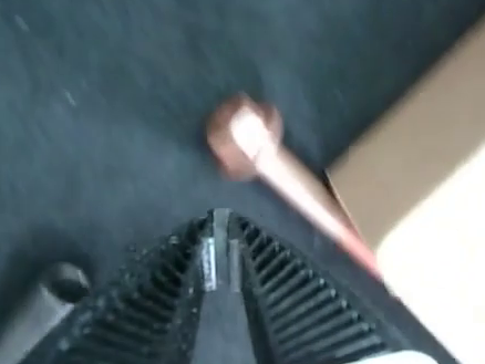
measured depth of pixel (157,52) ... 0.13 metres.
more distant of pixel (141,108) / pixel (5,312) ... Pixel (5,312).
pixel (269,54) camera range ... 0.13 metres.
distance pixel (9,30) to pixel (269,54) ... 0.06 metres.
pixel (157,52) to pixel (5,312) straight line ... 0.09 metres.
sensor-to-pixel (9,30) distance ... 0.12 metres.
